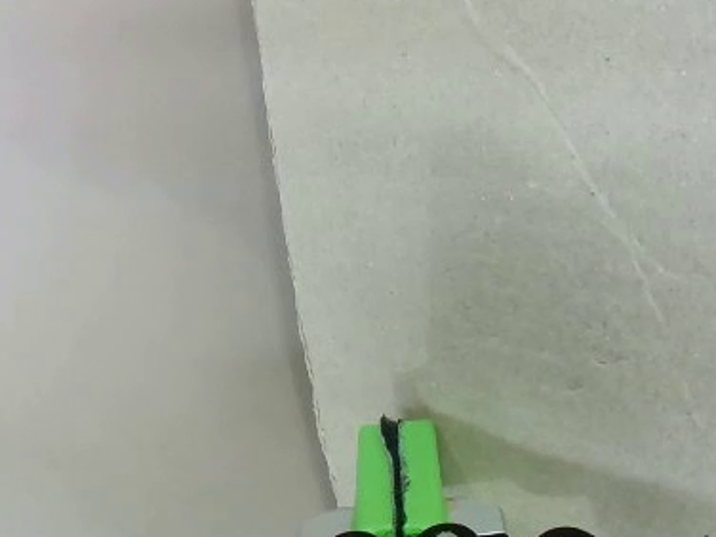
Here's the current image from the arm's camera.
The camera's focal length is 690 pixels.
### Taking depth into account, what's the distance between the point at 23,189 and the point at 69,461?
~10.1 cm

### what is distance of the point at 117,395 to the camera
~22.0 cm

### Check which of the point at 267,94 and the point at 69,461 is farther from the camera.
The point at 69,461

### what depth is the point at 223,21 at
~18.0 cm

